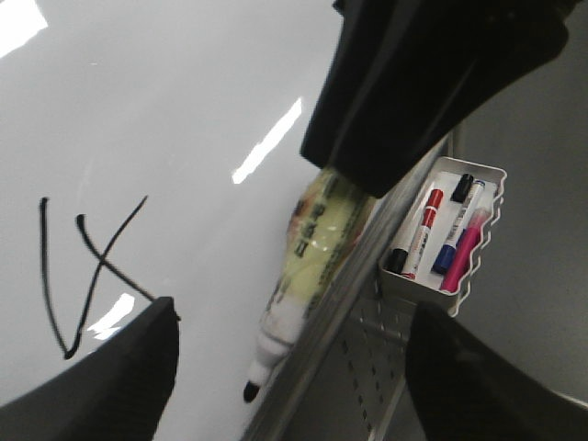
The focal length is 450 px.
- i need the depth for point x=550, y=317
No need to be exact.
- It's roughly 112 cm from the lens.
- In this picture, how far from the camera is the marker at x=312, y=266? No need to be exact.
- Maybe 16 cm.
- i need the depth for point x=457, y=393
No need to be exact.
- About 9 cm from the camera.
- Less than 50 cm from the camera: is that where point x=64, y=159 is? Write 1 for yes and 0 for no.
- 1
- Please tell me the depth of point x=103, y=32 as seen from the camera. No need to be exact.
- Its depth is about 25 cm.
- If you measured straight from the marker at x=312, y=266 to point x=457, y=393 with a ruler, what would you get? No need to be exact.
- roughly 7 cm
